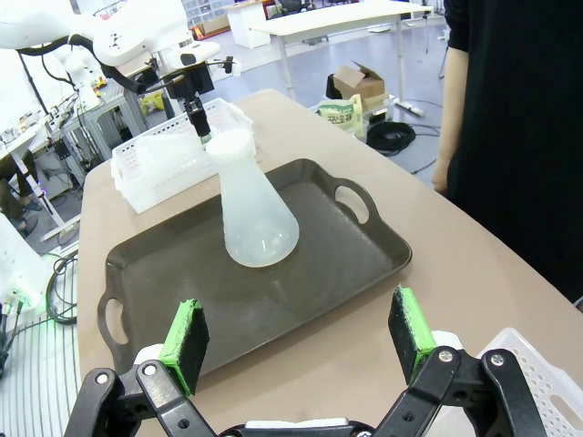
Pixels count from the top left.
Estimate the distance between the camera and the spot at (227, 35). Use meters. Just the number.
5.54
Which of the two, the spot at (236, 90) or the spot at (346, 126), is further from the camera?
spot at (236, 90)
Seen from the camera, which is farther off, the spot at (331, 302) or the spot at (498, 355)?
spot at (331, 302)
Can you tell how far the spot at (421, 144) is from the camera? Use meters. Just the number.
2.08
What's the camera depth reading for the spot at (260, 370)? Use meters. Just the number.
0.34
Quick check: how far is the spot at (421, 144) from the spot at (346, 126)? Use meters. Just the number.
0.54
